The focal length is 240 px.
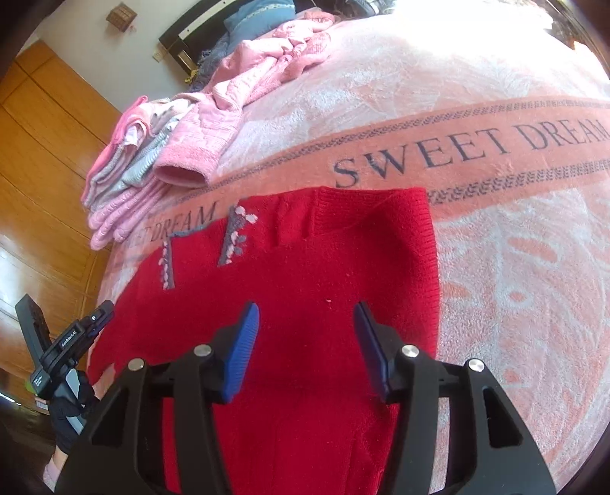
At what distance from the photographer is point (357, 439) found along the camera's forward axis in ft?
0.369

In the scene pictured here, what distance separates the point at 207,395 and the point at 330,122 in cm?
30.9

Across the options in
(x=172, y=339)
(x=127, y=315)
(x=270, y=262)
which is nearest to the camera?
(x=270, y=262)

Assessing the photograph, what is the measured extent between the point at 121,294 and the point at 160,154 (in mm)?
295

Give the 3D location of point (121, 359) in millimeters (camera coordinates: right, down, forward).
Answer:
(-321, 190, 276)

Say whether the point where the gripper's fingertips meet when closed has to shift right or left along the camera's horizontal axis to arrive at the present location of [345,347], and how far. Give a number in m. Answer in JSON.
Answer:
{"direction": "right", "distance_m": 0.025}

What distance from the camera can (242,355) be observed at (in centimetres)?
8.8

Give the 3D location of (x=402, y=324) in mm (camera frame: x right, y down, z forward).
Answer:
(60, 46, 131)

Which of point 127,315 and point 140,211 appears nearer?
point 127,315

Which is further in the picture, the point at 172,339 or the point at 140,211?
the point at 140,211

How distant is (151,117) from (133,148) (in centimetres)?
7.4

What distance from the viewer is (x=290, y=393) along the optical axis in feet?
0.480

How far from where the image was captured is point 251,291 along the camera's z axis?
195 millimetres

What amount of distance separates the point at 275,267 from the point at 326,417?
12.4 centimetres

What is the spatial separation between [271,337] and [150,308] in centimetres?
24.2

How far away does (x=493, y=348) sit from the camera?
0.332 ft

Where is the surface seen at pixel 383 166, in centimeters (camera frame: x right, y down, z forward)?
(7.3, -7.9, 20.3)

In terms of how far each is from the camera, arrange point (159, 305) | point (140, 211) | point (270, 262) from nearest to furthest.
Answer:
point (270, 262)
point (159, 305)
point (140, 211)

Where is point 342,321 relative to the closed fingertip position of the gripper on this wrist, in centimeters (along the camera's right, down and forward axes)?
(2.3, 1.1, 2.0)

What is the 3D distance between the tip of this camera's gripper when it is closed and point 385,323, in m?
0.050

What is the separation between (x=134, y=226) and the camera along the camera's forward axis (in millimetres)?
468

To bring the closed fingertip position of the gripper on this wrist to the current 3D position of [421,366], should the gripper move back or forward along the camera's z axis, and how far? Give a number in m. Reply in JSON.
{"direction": "back", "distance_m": 0.063}

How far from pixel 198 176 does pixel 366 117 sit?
0.278 m

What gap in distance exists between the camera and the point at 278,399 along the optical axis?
0.147 metres

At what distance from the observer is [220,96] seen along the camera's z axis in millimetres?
378

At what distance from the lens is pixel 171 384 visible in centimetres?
6.2
